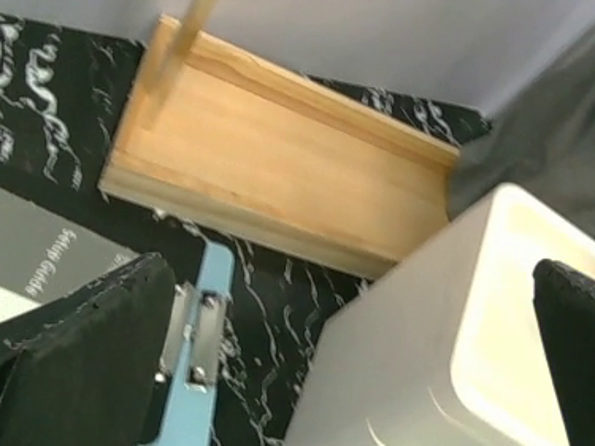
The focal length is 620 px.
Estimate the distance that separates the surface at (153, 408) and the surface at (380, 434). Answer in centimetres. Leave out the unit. 20.5
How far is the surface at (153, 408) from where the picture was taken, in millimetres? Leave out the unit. 554
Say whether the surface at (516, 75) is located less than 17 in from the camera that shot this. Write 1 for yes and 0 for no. 0
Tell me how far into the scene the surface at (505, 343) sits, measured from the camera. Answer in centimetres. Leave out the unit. 44.9
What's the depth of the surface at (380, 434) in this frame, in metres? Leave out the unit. 0.462
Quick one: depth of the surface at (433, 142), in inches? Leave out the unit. 34.8
